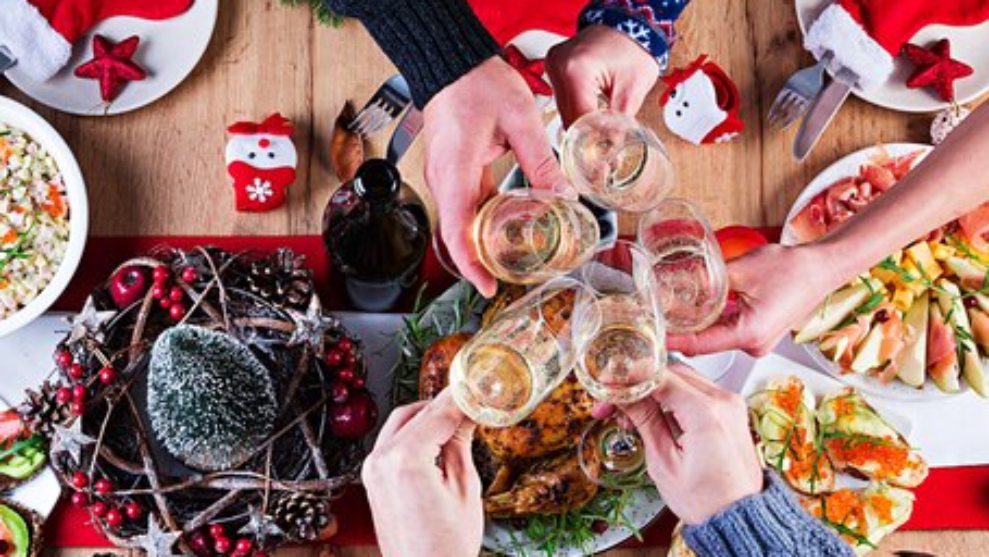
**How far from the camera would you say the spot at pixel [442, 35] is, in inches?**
50.5 in.

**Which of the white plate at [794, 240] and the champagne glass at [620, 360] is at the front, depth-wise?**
The champagne glass.

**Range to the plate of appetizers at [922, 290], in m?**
1.440 m.

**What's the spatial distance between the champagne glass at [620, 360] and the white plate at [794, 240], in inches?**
11.3 in.

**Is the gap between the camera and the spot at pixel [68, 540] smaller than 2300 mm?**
Yes.

